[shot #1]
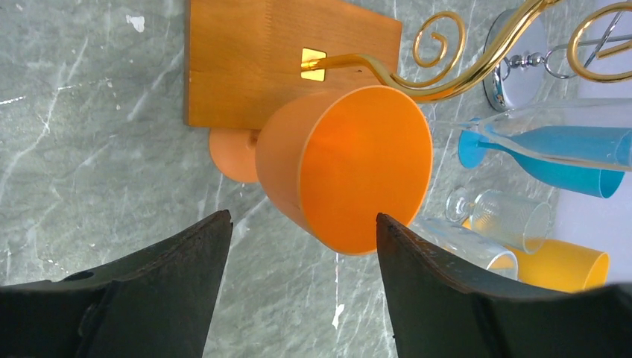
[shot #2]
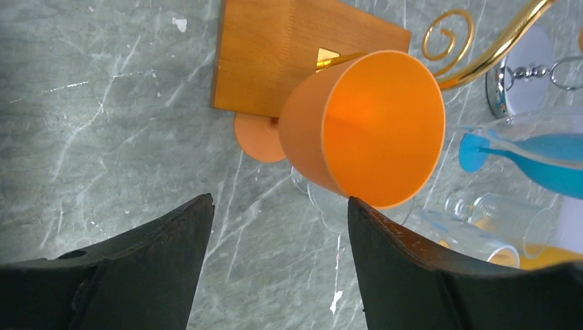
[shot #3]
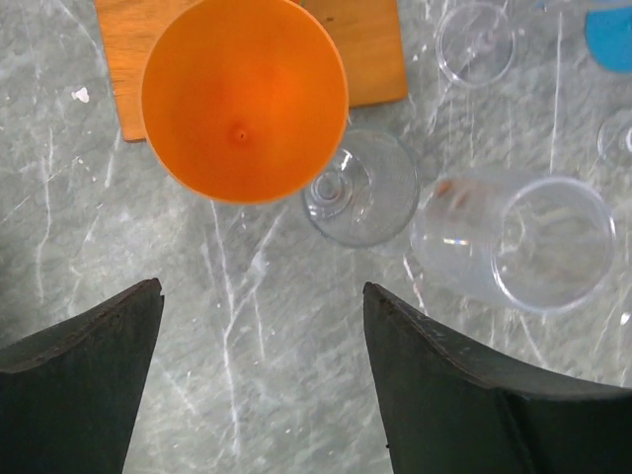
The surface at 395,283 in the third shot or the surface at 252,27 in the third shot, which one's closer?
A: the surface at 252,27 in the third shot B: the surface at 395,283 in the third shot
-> A
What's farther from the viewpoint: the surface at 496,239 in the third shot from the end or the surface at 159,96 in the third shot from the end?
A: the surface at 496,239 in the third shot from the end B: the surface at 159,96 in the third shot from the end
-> A
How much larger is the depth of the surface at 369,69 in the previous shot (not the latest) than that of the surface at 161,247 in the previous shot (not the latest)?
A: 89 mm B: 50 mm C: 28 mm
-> A
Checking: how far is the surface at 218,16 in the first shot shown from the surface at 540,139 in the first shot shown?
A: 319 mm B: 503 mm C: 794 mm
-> A
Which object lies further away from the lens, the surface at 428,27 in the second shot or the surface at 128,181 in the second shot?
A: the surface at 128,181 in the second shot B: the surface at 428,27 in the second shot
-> B
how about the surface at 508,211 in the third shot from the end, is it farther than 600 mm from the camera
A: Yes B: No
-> B
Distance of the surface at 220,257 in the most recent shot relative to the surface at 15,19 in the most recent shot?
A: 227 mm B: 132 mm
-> A
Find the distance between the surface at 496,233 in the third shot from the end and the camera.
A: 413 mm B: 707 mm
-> A
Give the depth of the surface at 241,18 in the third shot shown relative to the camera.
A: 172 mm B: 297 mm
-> A
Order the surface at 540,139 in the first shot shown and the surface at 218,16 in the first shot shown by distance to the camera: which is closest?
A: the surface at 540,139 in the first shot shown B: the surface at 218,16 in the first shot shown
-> B
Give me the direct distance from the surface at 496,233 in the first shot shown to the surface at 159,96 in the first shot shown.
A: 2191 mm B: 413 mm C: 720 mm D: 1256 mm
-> B
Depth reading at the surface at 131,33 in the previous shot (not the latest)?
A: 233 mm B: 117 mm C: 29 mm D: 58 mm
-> A
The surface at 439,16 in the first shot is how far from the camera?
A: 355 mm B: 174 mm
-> A
